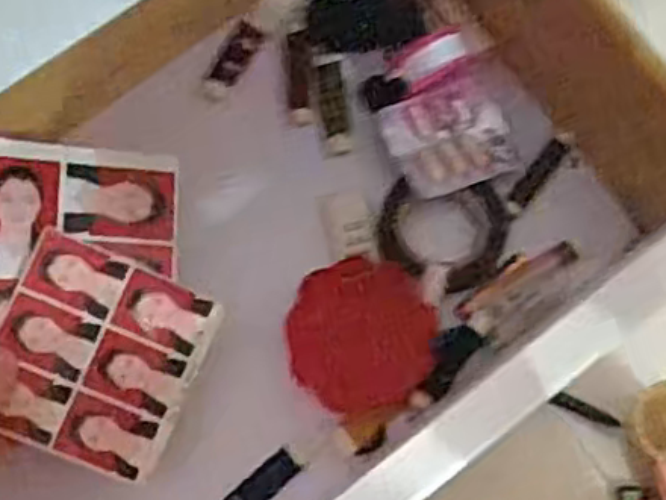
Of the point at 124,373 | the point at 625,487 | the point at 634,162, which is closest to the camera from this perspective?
the point at 124,373

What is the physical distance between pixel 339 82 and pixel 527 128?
100 millimetres

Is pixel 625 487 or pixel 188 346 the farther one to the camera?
pixel 625 487

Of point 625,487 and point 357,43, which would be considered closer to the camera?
point 357,43

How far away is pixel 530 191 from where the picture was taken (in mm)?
484

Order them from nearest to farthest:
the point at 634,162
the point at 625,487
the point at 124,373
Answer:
the point at 124,373, the point at 634,162, the point at 625,487

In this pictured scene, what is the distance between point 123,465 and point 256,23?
23.8cm

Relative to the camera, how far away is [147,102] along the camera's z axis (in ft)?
1.606

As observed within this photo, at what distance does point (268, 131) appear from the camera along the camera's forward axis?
0.496 metres

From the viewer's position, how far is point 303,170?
1.614 feet

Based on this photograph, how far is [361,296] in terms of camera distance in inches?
17.57

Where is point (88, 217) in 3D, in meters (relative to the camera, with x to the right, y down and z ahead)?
(-0.108, -0.014, 0.423)

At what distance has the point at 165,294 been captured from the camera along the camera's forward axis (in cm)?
41.9

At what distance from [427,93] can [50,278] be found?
0.208m

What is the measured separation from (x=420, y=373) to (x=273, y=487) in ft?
0.293

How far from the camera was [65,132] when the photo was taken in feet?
1.548

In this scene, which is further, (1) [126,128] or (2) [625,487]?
(2) [625,487]

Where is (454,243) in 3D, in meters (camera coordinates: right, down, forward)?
(0.060, -0.003, 0.467)

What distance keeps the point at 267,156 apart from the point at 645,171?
0.187 meters

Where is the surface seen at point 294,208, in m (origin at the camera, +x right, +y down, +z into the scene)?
(-0.020, -0.021, 0.488)

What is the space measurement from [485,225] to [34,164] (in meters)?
0.214

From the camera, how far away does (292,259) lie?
48.1cm

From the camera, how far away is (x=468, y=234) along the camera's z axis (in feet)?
1.540
